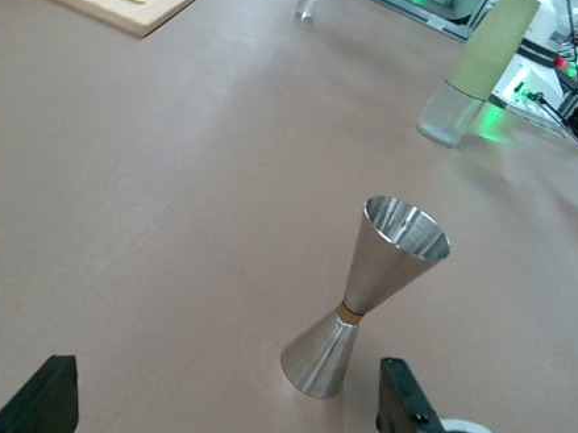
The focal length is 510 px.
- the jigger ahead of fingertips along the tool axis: 10 cm.
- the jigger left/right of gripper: Right.
